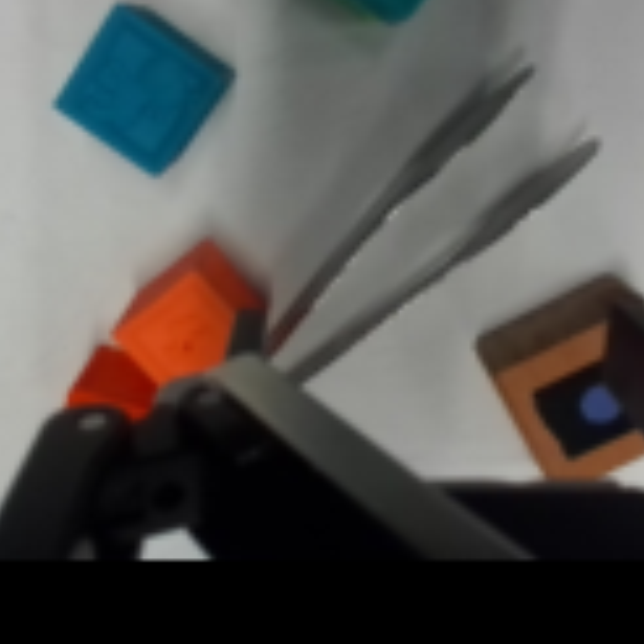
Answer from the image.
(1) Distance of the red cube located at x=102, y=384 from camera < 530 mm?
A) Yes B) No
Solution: A
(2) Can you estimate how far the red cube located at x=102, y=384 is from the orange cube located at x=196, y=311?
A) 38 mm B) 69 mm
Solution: B
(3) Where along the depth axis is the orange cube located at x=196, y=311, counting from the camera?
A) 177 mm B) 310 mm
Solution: B
